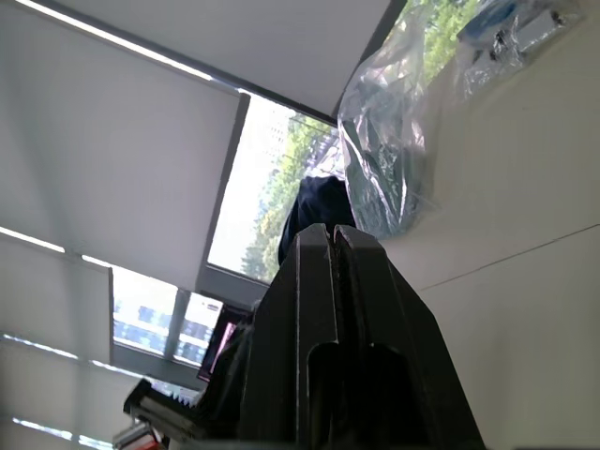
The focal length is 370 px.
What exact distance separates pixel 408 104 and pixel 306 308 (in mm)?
479

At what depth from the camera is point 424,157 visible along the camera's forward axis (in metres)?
0.49

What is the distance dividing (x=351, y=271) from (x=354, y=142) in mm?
473

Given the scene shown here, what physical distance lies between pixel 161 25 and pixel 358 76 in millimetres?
636

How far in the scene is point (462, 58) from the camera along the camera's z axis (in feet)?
1.40

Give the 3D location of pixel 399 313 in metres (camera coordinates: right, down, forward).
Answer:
(0.018, 0.015, 0.063)

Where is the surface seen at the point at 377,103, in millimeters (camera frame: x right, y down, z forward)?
(110, -164, 497)

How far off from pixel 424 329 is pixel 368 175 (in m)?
0.46

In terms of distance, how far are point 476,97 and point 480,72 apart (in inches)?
1.13

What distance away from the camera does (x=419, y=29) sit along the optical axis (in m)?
0.46

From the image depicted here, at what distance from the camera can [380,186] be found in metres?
0.49

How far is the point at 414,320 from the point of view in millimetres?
65

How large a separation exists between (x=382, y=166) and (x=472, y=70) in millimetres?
150

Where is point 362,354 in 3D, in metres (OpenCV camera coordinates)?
(0.011, 0.021, 0.061)

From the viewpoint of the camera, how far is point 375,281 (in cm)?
6.8

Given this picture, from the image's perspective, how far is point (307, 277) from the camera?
7.0 centimetres

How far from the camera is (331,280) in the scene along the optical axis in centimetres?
6.9

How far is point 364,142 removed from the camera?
0.51 m
